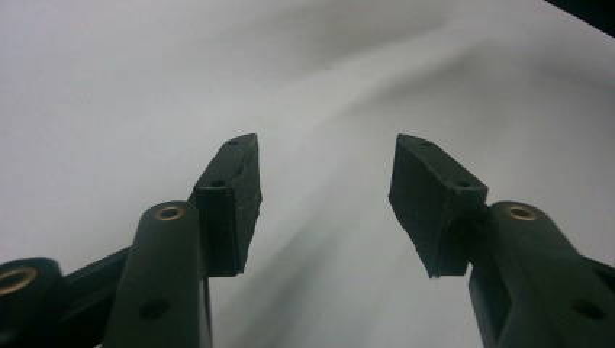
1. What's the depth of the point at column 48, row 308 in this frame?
5.5 centimetres
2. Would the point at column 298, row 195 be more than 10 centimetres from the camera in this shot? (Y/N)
Y
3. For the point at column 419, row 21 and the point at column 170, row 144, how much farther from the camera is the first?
16.5 centimetres
